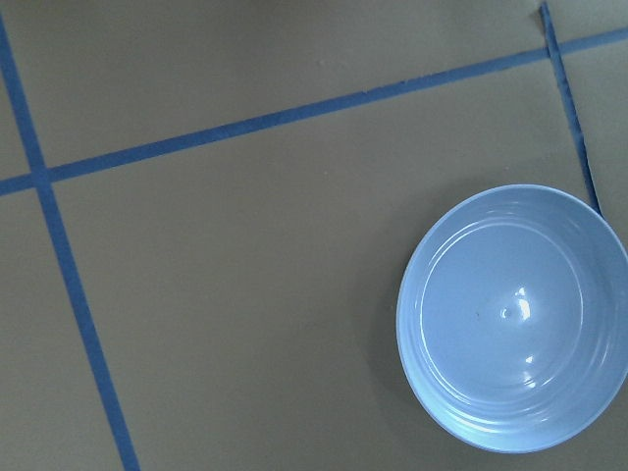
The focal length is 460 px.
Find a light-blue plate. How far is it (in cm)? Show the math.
Position in the image: (513, 303)
Edge pixels: (512, 185), (512, 451)
Apparent size = 451 − 185 = 266 px
Real size ≈ 18.9 cm
Distance = focal length × real size ÷ apparent size = 460 × 18.9 ÷ 266 = 32.7 cm
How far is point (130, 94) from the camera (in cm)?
29.6
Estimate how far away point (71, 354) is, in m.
0.29
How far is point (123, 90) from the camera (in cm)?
29.5
